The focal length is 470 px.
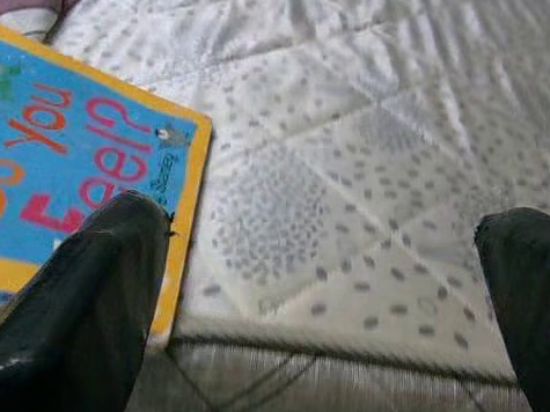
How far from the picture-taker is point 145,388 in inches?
9.03

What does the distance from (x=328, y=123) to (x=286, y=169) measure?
6.6 centimetres

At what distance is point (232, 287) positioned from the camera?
245 millimetres

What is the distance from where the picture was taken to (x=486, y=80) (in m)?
0.44

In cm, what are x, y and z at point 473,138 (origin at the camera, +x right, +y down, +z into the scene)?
(16.0, -5.4, 37.1)

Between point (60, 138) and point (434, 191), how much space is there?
238 mm

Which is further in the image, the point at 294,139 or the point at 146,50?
the point at 146,50

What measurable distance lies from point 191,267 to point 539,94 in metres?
0.38

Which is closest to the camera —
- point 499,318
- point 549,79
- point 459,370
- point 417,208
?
point 499,318

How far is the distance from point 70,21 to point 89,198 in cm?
22.5

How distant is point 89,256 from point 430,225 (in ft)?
0.85

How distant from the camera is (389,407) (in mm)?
230

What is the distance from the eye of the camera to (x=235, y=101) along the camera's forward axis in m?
0.35

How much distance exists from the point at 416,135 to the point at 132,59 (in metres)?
0.23

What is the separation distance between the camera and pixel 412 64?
1.434 ft

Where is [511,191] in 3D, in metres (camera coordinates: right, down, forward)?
(0.171, -0.010, 0.332)

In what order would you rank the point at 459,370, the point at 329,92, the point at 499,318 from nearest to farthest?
the point at 499,318
the point at 459,370
the point at 329,92

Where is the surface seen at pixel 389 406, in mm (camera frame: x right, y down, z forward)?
(57, 99, 230)

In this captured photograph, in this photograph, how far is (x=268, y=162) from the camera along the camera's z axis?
0.31 meters

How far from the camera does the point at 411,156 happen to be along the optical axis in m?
0.34

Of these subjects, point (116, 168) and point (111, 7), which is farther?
point (111, 7)

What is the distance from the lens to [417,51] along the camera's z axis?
45.7 cm

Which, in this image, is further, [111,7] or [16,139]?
[111,7]
